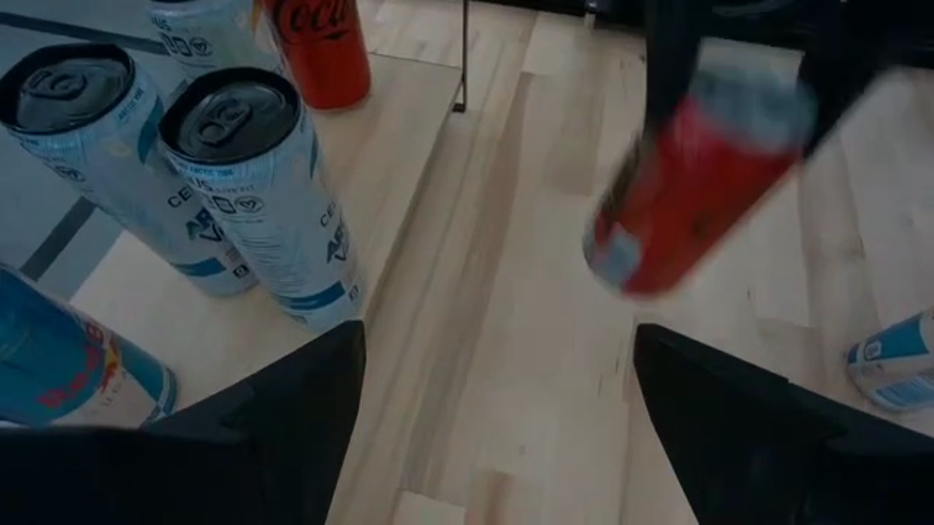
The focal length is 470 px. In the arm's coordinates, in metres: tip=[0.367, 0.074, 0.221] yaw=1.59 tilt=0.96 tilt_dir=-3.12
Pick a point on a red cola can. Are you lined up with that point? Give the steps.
Red cola can: pixel (702, 168)
Going straight down, the gripper lands at: (488, 505)
Gap right in the image ≈ 0.082 m
Gap up in the image ≈ 0.092 m
Image right, in the arm's axes = (cos(yaw), sin(yaw)) = (cos(1.59), sin(1.59)) = (-0.019, 1.000)
Image up, in the arm's axes = (-sin(yaw), cos(yaw)) = (-1.000, -0.019)
Move = gap right × image right + gap up × image up = 0.082 × (-0.019, 1.000) + 0.092 × (-1.000, -0.019) = (-0.094, 0.080) m
New position = tip + move = (0.367, 0.074) + (-0.094, 0.080) = (0.273, 0.154) m
Distance to move = √((-0.094)² + 0.080²) = 0.123 m
Lined up (within 0.02 m)? 0.123 ≥ 0.02, so no
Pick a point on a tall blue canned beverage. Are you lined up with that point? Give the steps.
Tall blue canned beverage: pixel (82, 110)
Going straight down, the gripper lands at: (488, 505)
Gap right in the image ≈ -0.167 m
Gap up in the image ≈ 0.112 m
Image right, in the arm's axes = (cos(yaw), sin(yaw)) = (cos(1.59), sin(1.59)) = (-0.019, 1.000)
Image up, in the arm's axes = (-sin(yaw), cos(yaw)) = (-1.000, -0.019)
Move = gap right × image right + gap up × image up = -0.167 × (-0.019, 1.000) + 0.112 × (-1.000, -0.019) = (-0.109, -0.169) m
New position = tip + move = (0.367, 0.074) + (-0.109, -0.169) = (0.258, -0.095) m
Distance to move = √((-0.109)² + (-0.169)²) = 0.201 m
Lined up (within 0.02 m)? 0.201 ≥ 0.02, so no
